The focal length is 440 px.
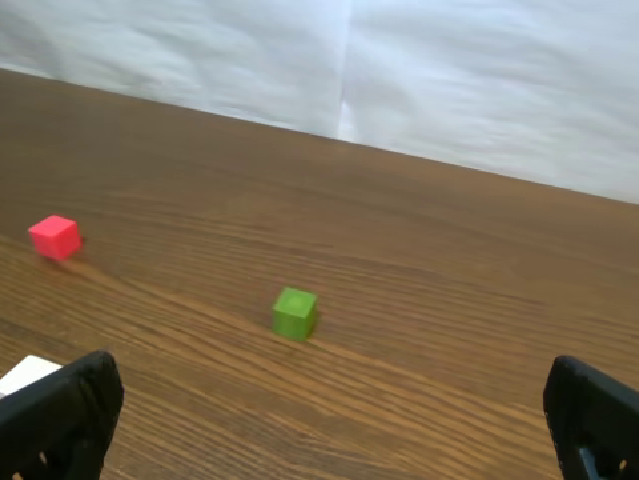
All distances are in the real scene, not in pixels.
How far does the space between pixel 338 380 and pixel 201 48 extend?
576mm

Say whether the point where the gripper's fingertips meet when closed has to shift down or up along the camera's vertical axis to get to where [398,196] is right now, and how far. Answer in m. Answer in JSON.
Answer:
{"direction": "up", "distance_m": 0.085}

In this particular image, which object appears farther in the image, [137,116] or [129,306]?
[137,116]

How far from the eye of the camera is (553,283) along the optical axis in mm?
415

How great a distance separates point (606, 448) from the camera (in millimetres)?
76

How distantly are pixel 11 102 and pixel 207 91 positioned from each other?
0.307 meters

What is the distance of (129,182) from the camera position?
51.6 centimetres

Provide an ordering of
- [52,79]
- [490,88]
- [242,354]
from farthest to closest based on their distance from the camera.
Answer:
[52,79]
[490,88]
[242,354]

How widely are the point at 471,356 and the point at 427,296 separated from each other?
0.071m

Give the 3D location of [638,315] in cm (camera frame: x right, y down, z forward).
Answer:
(29.0, 6.8, 38.5)

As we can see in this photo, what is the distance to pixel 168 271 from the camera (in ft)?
1.279

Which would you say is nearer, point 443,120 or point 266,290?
point 266,290

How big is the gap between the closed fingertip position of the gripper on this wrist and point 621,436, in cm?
5.6

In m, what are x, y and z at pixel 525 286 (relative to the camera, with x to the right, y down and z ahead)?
(0.196, 0.044, 0.408)

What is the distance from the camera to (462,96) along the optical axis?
0.572 meters

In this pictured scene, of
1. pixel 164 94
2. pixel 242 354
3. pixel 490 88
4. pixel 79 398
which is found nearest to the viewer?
pixel 79 398

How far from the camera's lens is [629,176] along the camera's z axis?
0.550 metres

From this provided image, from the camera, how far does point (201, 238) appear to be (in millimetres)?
436

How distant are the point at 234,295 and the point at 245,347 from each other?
0.197 feet

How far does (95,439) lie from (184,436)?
0.190 meters

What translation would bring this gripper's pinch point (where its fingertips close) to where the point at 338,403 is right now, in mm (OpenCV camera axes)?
(10, 77, 189)

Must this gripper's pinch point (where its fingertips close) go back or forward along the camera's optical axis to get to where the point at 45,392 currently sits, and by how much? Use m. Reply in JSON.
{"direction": "back", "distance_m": 0.021}

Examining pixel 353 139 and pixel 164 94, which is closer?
pixel 353 139

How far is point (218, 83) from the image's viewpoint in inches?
27.40

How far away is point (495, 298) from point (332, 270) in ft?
0.498

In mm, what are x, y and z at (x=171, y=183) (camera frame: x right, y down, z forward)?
(-175, -67, 521)

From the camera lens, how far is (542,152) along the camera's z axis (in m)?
0.572
